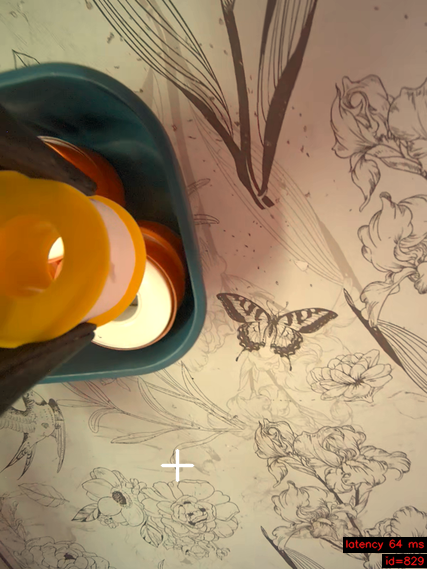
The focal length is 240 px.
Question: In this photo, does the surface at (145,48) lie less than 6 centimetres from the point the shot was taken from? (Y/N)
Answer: N

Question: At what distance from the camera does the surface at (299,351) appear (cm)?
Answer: approximately 20.7 centimetres

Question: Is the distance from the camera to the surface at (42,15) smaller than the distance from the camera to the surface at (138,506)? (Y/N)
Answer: Y

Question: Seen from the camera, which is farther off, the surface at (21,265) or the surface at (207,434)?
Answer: the surface at (207,434)

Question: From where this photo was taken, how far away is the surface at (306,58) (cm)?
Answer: approximately 13.0 centimetres

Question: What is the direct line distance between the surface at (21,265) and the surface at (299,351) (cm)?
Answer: approximately 18.9 centimetres

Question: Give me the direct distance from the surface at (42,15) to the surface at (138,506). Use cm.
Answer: approximately 46.1 centimetres

